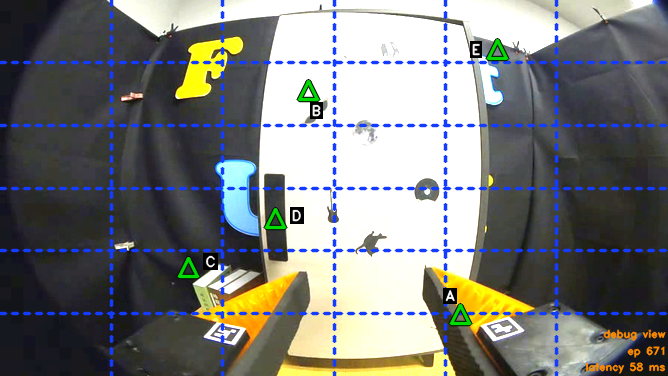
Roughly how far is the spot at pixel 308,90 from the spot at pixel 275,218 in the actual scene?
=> 233mm.
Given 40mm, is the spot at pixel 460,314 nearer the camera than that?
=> No.
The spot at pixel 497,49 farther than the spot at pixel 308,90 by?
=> 486mm.
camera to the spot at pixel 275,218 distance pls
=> 370mm.
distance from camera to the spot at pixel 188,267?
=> 920mm.
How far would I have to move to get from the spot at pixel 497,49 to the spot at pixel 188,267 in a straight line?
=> 1921mm.
